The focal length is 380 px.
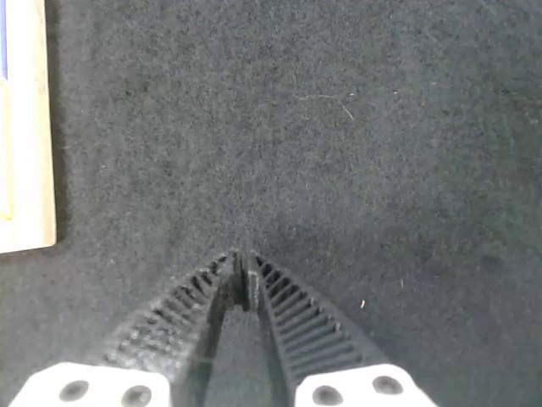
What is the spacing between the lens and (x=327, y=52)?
0.491ft

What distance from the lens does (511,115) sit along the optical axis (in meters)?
0.15

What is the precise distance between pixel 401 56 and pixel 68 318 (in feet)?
0.53

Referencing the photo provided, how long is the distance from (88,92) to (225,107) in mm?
54

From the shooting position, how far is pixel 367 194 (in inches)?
5.72

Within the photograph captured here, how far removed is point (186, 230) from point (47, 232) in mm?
50

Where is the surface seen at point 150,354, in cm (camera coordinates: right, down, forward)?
(-2.5, 3.3, 8.2)

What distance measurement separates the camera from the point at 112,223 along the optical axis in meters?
0.15

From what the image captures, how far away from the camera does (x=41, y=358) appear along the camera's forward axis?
0.14 meters

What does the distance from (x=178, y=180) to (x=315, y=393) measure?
0.10 m

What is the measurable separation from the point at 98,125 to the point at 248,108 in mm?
59

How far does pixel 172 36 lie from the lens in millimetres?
152

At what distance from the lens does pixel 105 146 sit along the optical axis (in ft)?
0.49

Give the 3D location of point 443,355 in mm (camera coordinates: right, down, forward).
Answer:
(64, 58, 141)

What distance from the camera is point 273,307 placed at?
0.10m

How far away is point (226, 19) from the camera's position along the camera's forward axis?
0.15 m

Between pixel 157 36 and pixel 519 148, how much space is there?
0.476ft

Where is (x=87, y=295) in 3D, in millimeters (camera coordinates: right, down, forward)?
(-67, 37, 145)
